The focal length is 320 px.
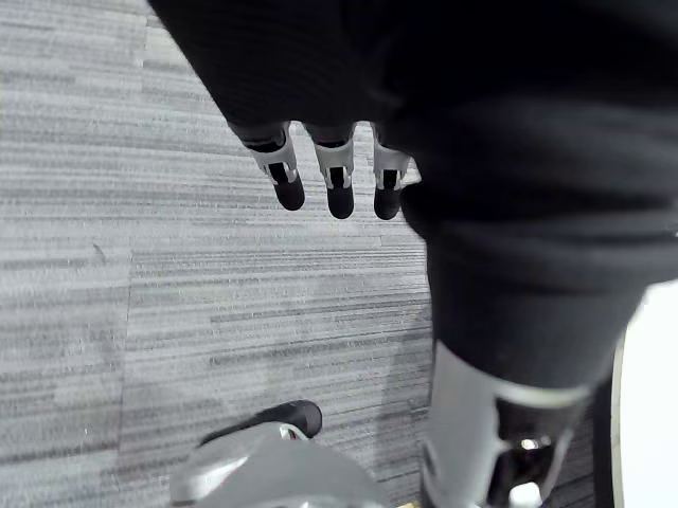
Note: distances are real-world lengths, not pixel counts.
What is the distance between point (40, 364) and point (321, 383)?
1.324 feet

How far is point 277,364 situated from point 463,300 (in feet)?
1.666

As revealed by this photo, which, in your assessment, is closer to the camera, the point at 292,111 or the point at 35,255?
the point at 292,111

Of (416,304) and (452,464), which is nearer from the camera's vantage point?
(452,464)

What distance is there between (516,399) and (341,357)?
0.510 m

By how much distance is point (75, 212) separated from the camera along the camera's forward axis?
0.512 meters

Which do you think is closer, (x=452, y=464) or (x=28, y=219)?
(x=452, y=464)

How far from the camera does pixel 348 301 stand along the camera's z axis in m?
0.592

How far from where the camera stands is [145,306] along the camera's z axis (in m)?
0.503

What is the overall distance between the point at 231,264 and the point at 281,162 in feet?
1.471

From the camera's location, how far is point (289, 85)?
7.0 cm

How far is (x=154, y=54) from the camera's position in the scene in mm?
619

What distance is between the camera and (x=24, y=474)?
1.347 ft

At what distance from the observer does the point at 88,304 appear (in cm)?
48.5

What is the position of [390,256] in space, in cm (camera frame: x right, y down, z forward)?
(8.6, -1.5, 64.4)

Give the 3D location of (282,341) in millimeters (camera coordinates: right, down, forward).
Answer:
(-111, 131, 541)

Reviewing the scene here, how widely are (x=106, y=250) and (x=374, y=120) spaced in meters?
0.582

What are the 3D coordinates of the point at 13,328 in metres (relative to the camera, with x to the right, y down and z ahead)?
(-0.476, 0.092, 0.452)

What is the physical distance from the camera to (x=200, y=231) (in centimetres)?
55.3

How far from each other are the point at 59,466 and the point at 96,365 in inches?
5.20

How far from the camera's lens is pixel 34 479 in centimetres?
41.2
